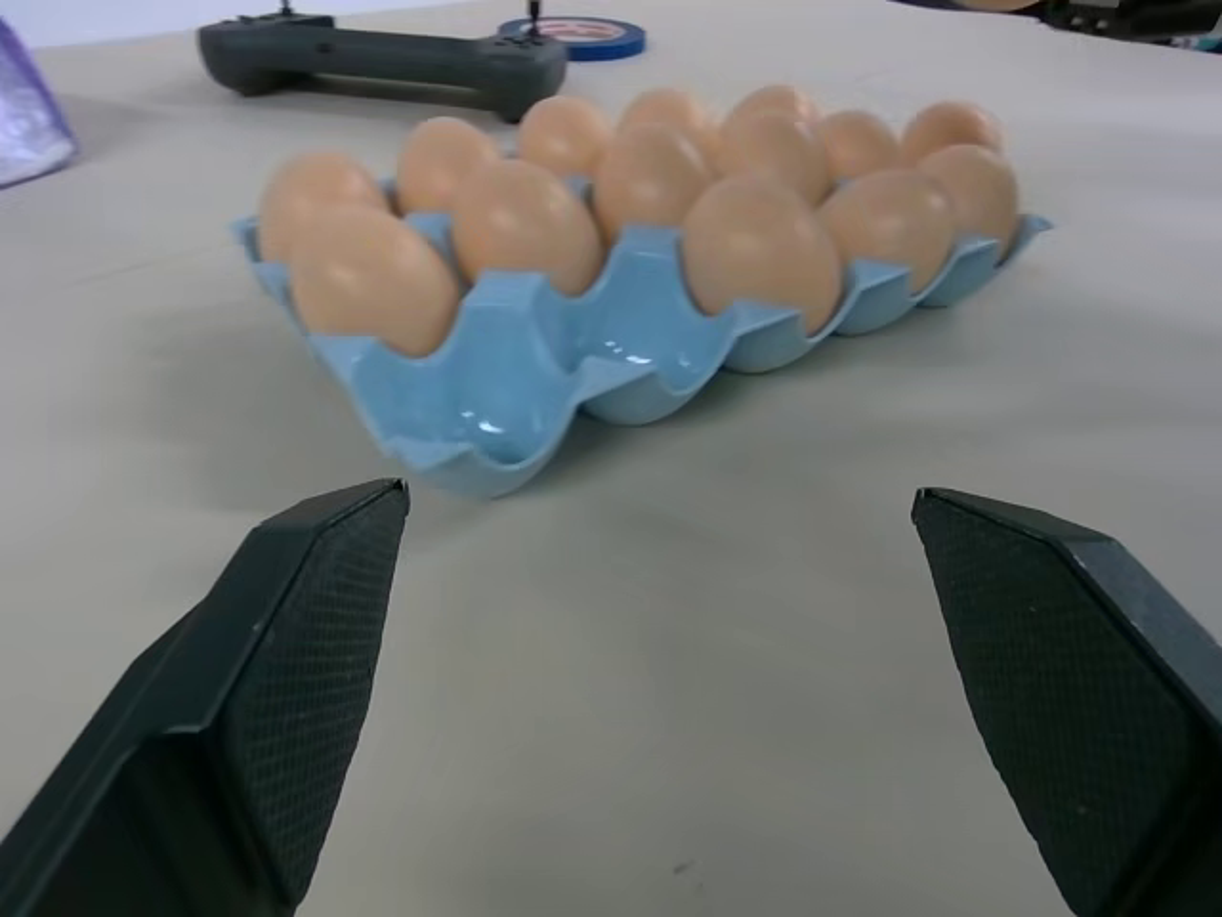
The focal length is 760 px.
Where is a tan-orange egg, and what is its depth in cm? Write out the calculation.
Location: (367, 276)
Opposite edges: (292, 257), (459, 298)
Span in pixels = √((459 − 292)² + (298 − 257)²) = 172 px
Physical span ≈ 4.3 cm
Depth = focal length × physical span / span in pixels = 760 × 4.3 / 172 = 19.0 cm
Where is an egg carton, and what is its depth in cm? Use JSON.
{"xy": [478, 411], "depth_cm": 19.1}
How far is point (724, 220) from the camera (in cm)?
20.2
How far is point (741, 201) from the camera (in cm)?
20.2
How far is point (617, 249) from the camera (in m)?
0.210
